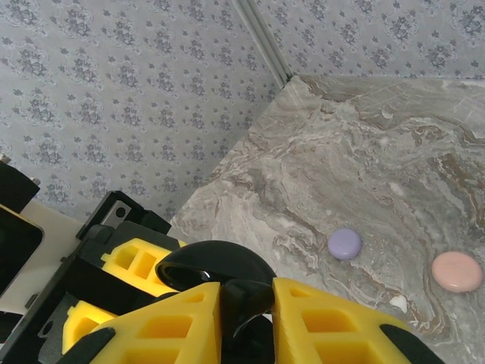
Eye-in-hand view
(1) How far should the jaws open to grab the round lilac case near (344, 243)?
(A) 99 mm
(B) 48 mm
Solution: (B)
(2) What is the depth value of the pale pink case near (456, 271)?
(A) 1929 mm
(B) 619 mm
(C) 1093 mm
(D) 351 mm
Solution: (D)
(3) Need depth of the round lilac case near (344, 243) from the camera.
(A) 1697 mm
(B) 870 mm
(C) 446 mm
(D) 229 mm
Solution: (C)
